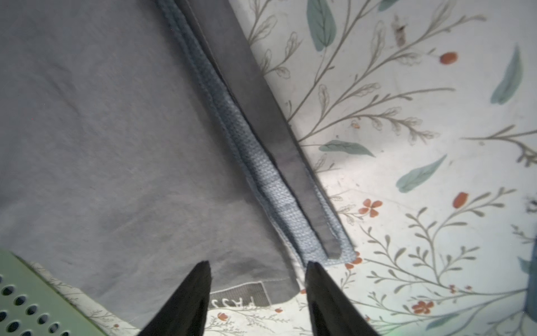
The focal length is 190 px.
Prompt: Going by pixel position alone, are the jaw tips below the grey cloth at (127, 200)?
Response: Yes.

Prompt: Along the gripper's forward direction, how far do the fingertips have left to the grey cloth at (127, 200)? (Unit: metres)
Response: About 0.041 metres.

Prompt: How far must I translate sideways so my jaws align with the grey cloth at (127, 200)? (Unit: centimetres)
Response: My estimate is 9.2 centimetres to the left.

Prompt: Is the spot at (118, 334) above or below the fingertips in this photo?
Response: In the photo, the spot at (118, 334) is below the fingertips.

